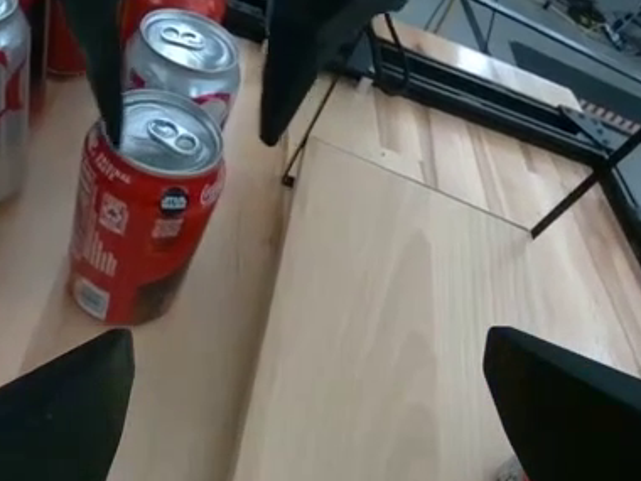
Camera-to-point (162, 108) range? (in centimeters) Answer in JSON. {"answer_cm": 24.8}
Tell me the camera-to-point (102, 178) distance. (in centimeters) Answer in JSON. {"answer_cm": 22.3}
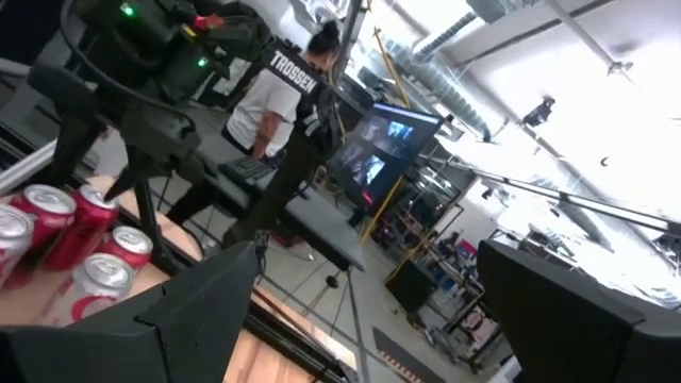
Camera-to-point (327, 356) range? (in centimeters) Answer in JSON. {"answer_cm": 78.9}
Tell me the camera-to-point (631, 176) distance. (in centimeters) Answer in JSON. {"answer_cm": 372.5}
